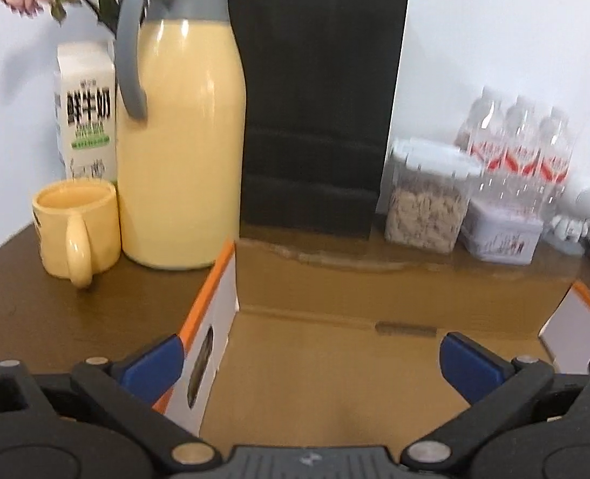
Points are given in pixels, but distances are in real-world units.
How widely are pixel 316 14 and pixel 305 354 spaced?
0.380 meters

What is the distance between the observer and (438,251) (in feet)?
1.691

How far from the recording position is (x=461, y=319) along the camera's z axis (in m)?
0.348

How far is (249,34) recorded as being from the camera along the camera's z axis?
45.3 centimetres

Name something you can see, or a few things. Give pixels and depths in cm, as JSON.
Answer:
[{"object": "milk carton", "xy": [86, 109], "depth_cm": 43.1}, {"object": "brown wooden table", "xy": [18, 319], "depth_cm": 30.4}, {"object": "yellow mug", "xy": [75, 227], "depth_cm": 33.1}, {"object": "black paper bag", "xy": [320, 103], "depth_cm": 47.5}, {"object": "yellow jug", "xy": [185, 120], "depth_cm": 35.6}]

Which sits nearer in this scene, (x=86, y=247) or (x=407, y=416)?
(x=407, y=416)

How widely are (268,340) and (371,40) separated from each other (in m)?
0.354

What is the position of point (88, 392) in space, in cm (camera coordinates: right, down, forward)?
(-4.6, 3.4, 7.6)

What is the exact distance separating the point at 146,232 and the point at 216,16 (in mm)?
229

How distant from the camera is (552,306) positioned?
33.4 cm

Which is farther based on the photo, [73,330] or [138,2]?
[73,330]

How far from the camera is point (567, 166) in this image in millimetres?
527

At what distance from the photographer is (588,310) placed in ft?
0.949

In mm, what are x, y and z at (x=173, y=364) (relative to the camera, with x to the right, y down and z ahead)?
(-41, 42, 127)

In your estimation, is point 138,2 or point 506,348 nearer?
point 138,2

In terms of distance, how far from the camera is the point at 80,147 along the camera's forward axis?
446 mm

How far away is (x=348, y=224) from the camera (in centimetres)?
52.9

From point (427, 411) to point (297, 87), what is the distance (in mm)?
387
